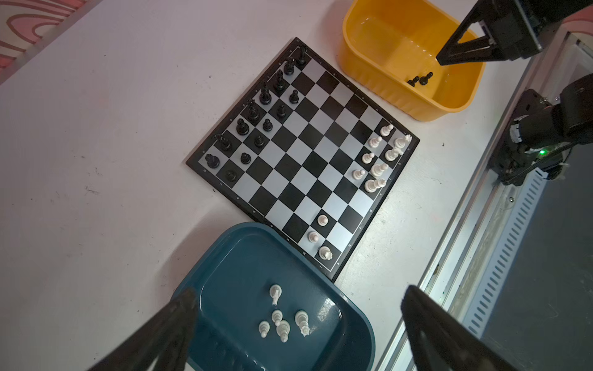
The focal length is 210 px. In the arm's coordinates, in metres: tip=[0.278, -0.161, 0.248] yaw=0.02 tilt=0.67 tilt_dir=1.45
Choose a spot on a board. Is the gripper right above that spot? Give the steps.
Board: at (295, 183)
Spot straight below the gripper: (278, 249)
Offset right in the image: about 0.025 m
Offset up in the image: about 0.096 m
Image right, in the arm's axes = (cos(yaw), sin(yaw)) = (cos(0.02), sin(0.02)) = (1.000, 0.020)
Image up, in the arm's axes = (-sin(yaw), cos(yaw)) = (-0.020, 1.000)
Move = offset right * image right + offset up * image up = 0.025 * (1.000, 0.020) + 0.096 * (-0.020, 1.000) = (0.023, 0.097) m
New position = tip + move = (0.278, -0.161) + (0.023, 0.097) = (0.301, -0.064) m
Distance to move = sqrt(0.023^2 + 0.097^2) = 0.100 m
Lined up (within 0.02 m)? 0.100 >= 0.02, so no
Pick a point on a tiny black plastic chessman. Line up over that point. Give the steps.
Tiny black plastic chessman: at (264, 97)
Spot straight below the gripper: (278, 249)
Offset right in the image: about -0.027 m
Offset up in the image: about 0.224 m
Image right, in the arm's axes = (cos(yaw), sin(yaw)) = (cos(0.02), sin(0.02)) = (1.000, 0.020)
Image up, in the arm's axes = (-sin(yaw), cos(yaw)) = (-0.020, 1.000)
Move = offset right * image right + offset up * image up = -0.027 * (1.000, 0.020) + 0.224 * (-0.020, 1.000) = (-0.031, 0.223) m
New position = tip + move = (0.278, -0.161) + (-0.031, 0.223) = (0.247, 0.062) m
Distance to move = sqrt((-0.031)^2 + 0.223^2) = 0.225 m
Lined up already (within 0.02 m)? 0.225 >= 0.02, so no
